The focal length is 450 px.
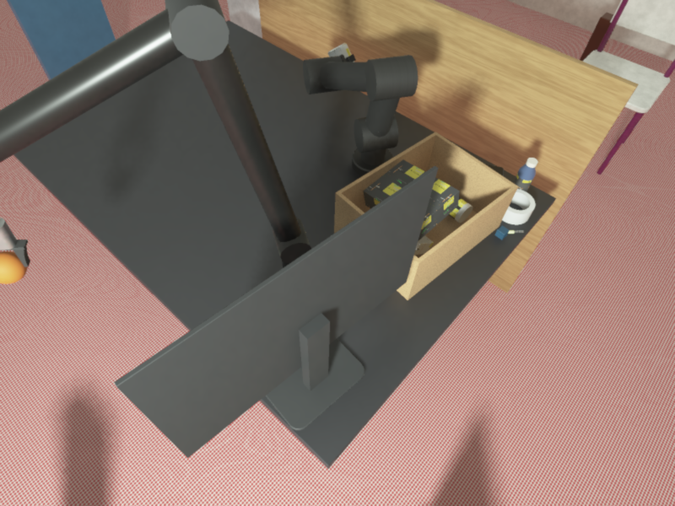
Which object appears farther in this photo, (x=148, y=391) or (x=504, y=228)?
(x=504, y=228)

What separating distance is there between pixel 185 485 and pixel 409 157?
139.3cm

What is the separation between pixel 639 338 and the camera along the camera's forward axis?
2.053 m

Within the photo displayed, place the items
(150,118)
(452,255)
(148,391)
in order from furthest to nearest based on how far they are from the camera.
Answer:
(150,118) > (452,255) > (148,391)

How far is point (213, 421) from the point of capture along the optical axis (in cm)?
83.5

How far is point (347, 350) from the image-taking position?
1.108 m

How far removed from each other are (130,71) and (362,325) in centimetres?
77.5

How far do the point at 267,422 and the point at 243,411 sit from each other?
0.947m

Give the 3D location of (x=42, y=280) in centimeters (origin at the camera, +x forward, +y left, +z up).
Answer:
(214.3, 139.2, -12.9)

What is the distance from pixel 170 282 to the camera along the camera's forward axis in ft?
4.003

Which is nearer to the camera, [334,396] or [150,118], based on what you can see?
[334,396]

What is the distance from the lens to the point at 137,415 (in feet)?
5.859

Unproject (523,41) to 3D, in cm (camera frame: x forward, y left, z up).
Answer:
(142.4, -58.4, 66.3)

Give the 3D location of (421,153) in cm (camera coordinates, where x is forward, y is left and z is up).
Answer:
(137.3, -25.4, 30.0)

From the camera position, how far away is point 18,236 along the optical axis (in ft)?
7.524

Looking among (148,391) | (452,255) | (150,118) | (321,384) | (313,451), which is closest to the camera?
(148,391)

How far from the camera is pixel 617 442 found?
177.8 centimetres

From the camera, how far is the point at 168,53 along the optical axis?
0.619m

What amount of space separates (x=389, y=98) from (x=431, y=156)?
0.952 ft

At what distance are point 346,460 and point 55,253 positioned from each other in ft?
5.602

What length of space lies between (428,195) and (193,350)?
0.503 m

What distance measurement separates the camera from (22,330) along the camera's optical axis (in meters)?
1.988
